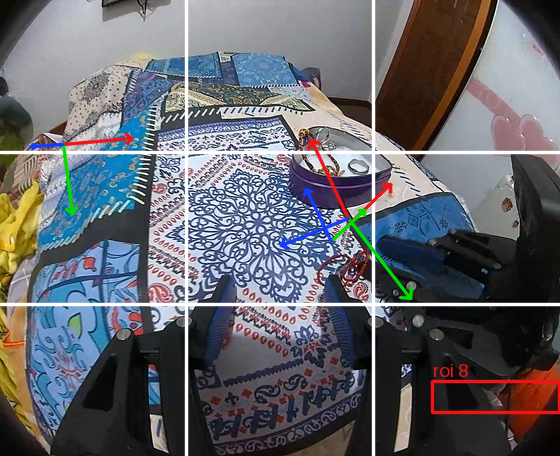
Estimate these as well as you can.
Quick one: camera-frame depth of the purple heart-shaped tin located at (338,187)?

17.3 centimeters

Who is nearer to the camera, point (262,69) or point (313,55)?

point (262,69)

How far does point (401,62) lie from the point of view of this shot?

129.3 centimeters

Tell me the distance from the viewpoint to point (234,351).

9.9 centimeters

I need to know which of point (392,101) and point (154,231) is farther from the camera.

point (392,101)

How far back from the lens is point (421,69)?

116.2 centimeters

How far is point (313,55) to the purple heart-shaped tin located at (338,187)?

169.8 centimeters

